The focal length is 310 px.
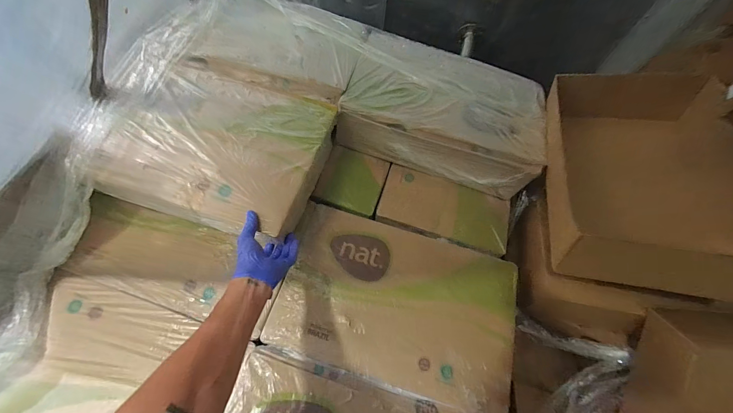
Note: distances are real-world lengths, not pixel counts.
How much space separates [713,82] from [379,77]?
68.2cm

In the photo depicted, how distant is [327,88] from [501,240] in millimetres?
535

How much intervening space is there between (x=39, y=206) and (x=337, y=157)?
566 mm

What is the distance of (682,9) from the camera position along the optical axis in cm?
74.3

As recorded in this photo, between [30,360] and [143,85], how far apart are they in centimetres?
56.0

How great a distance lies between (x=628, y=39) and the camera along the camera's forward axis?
86.8 centimetres

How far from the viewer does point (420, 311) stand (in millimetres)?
659

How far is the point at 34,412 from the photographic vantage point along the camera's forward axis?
21.84 inches

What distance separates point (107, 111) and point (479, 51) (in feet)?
3.616

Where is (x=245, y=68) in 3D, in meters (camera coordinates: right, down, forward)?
(-0.279, -0.317, 0.706)

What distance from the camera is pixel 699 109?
0.623m

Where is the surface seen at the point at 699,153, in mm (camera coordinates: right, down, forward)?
(666, -105, 616)

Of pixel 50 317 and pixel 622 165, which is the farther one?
pixel 622 165

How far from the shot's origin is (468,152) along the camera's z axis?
69.1cm

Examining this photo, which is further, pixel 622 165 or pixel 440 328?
pixel 622 165

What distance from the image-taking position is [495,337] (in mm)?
624

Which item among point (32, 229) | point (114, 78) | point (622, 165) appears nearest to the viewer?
point (32, 229)

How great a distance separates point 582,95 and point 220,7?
956mm

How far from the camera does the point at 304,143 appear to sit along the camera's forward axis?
624mm

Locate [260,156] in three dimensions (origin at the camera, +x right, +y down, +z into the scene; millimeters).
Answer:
(-209, -98, 605)

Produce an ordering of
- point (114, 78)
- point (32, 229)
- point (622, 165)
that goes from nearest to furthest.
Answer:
point (32, 229) < point (114, 78) < point (622, 165)

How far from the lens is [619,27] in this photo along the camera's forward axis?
0.856 metres
